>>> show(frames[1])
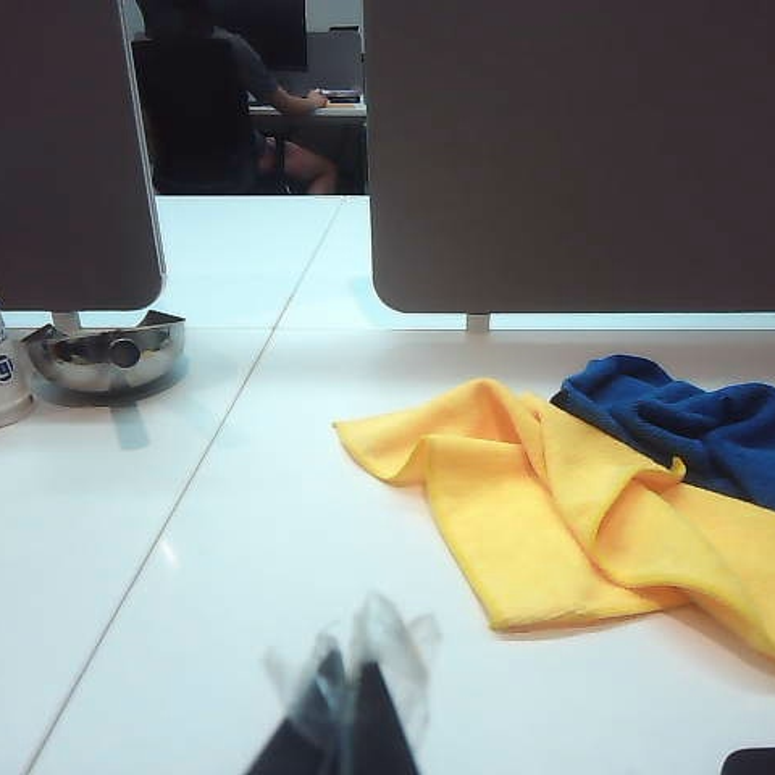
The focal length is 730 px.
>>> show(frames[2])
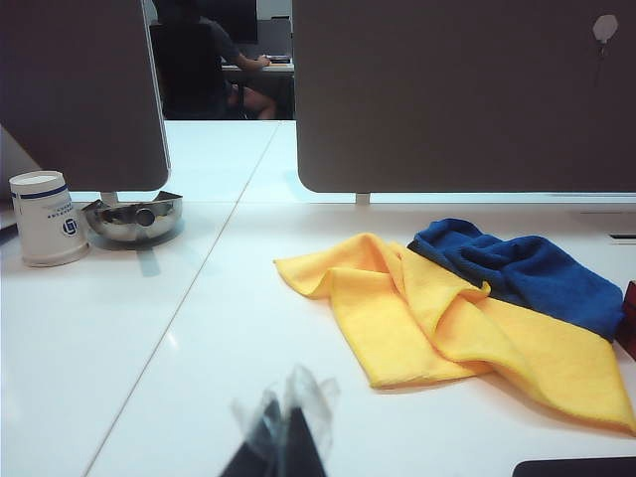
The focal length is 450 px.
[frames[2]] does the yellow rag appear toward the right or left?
Right.
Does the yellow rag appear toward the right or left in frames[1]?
Right.
